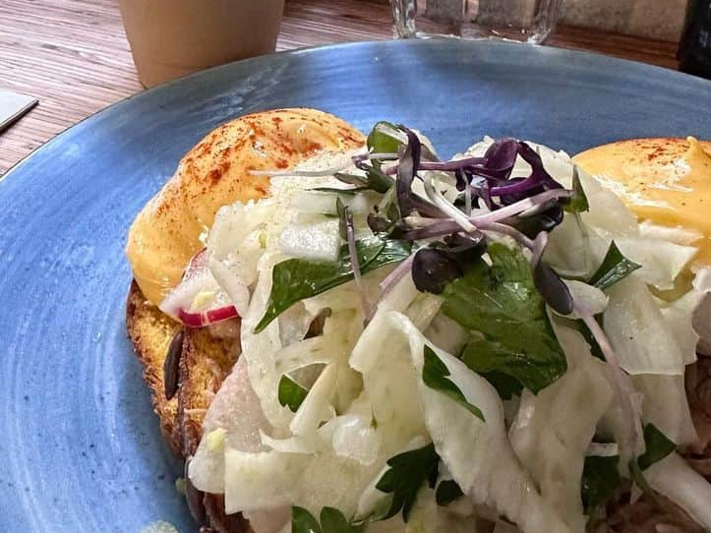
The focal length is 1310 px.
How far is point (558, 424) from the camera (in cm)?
28.8
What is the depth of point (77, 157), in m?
0.399
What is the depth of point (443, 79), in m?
0.440
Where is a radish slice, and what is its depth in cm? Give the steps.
Position in the image: (198, 293)
Opposite edges: (186, 266), (212, 324)
Apparent span = sqrt((212 - 186)^2 + (324 - 266)^2) = 64 px
Real span: about 1.6 cm
Depth = focal length * real span / apparent span = 1310 * 1.6 / 64 = 32.8 cm
